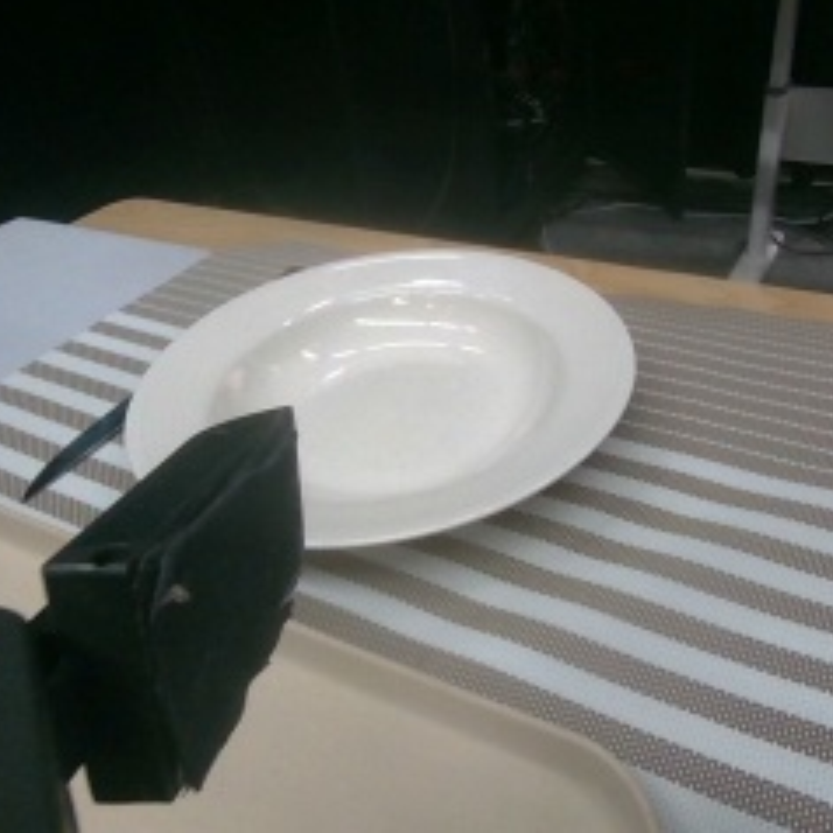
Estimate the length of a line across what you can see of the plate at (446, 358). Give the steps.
Physical size ≈ 20.6 cm
Opposite edges: (127, 449), (632, 348)
Size in pixels = √((632 − 127)² + (449 − 348)²) = 515 px
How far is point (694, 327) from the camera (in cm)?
39.9
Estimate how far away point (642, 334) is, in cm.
39.7
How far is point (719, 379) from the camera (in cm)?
36.1
